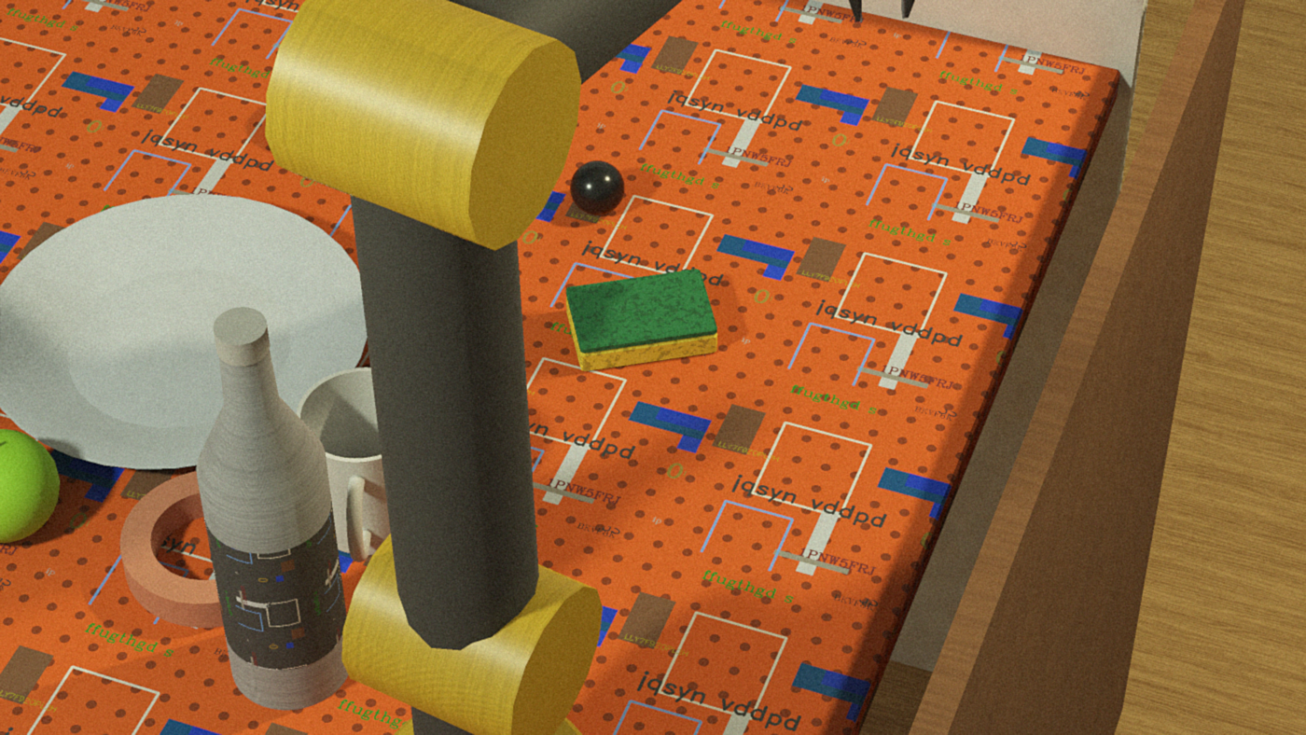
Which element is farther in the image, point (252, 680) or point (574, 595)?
point (252, 680)

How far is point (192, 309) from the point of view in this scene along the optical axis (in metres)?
2.079

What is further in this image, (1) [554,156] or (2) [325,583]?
(2) [325,583]

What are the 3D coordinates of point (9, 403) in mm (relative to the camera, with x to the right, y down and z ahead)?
(-434, 24, 1991)

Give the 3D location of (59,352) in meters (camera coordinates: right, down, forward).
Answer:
(-0.413, -0.011, 2.049)

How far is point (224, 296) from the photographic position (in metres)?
2.088

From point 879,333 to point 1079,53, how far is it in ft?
1.113

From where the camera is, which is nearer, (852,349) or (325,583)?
(325,583)

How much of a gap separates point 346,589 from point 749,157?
496 millimetres

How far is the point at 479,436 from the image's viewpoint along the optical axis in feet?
4.883

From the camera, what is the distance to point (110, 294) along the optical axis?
2090 millimetres

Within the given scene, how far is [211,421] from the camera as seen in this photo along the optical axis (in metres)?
2.004

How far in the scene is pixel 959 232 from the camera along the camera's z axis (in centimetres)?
213.3

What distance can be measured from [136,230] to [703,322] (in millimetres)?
419

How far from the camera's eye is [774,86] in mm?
2248

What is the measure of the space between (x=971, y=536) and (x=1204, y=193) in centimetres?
52.3

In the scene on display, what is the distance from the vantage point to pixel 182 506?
76.09 inches
